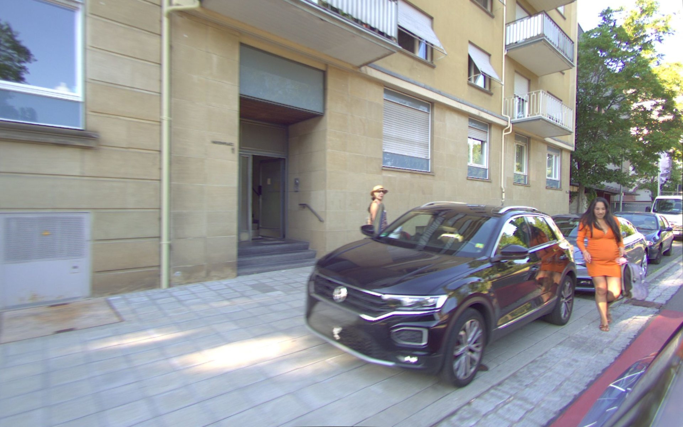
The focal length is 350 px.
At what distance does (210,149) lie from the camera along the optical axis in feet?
20.6

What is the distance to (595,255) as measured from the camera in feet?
15.6

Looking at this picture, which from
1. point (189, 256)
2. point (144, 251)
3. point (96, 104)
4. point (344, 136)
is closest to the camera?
point (96, 104)

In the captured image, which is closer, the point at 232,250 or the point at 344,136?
the point at 232,250

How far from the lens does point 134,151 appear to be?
550 centimetres

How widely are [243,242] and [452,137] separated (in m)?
7.60

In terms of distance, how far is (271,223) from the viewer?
9774 millimetres

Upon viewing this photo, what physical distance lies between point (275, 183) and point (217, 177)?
10.3ft

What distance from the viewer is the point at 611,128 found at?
67.8ft

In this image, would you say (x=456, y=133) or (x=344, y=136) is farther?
(x=456, y=133)

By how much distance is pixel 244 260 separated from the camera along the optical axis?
7152 mm

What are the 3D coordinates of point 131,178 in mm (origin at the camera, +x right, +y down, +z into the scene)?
(-3207, -459, 5509)

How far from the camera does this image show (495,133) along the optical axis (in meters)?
13.7

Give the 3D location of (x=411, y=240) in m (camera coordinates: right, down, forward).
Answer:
(0.82, 0.33, 3.92)

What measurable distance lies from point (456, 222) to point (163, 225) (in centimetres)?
459

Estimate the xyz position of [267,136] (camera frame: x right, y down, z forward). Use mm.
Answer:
(-1738, -1764, 8860)

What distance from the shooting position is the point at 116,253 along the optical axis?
17.6 ft

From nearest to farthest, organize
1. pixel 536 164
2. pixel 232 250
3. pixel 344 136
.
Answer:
pixel 232 250 → pixel 344 136 → pixel 536 164

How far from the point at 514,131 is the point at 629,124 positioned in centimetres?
1039

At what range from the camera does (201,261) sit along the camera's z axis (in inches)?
246

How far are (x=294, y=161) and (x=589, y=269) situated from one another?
6495 mm

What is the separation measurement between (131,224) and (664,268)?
12.1 metres

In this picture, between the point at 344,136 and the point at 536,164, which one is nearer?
the point at 344,136
